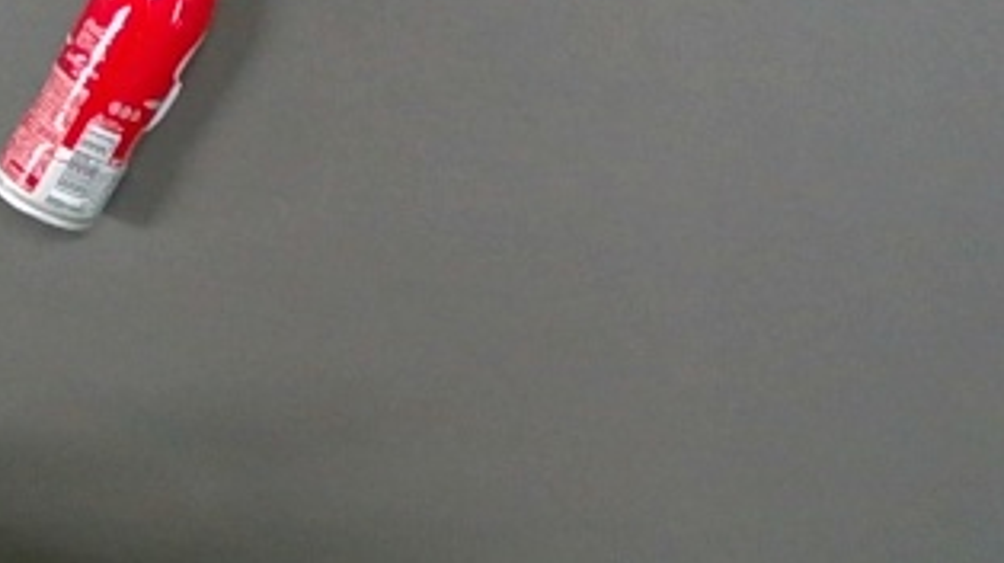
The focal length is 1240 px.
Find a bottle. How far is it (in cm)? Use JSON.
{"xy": [126, 46], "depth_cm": 54.4}
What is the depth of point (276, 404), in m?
0.616
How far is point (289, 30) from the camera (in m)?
0.587
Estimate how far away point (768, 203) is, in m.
0.603
